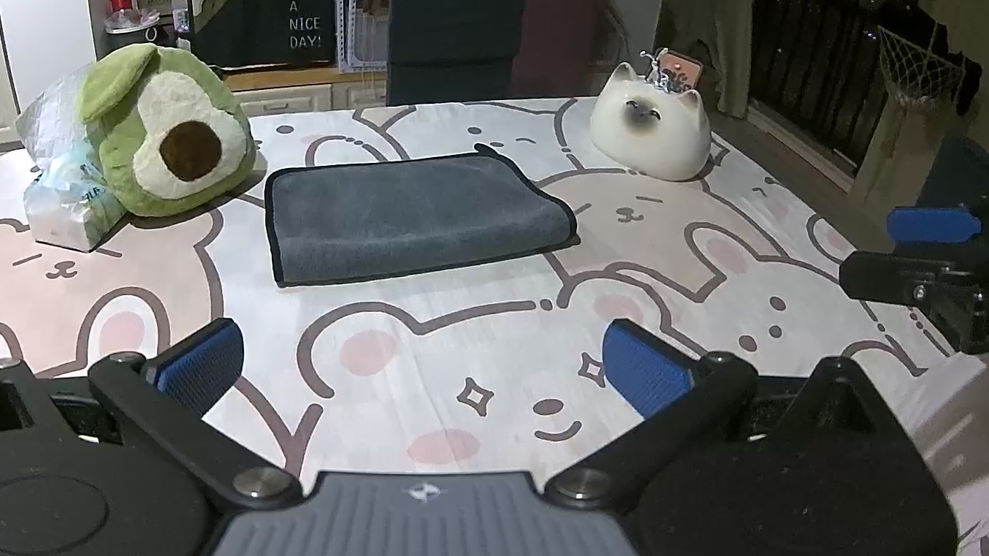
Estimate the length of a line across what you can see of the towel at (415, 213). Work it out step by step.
Real size ≈ 29.9 cm
Edge pixels: (267, 232), (555, 197)
Size in the image = √((555 − 267)² + (232 − 197)²) = 290 px
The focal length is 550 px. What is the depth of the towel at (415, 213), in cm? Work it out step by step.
Distance = focal length × real size ÷ size in the image = 550 × 29.9 ÷ 290 = 56.7 cm
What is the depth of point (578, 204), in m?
0.613
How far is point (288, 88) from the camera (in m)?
2.202
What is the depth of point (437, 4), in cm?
133.0
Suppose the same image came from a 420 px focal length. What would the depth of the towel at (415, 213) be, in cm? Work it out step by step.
Distance = focal length × real size ÷ size in the image = 420 × 29.9 ÷ 290 = 43.3 cm
